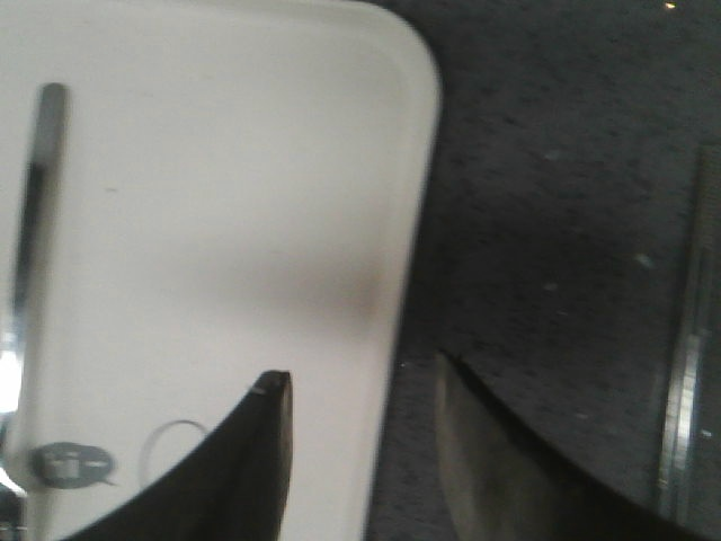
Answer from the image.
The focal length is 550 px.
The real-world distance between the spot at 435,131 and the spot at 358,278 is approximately 6.3cm.
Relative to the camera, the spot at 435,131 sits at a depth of 21.2cm.
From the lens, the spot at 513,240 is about 21.6cm away.
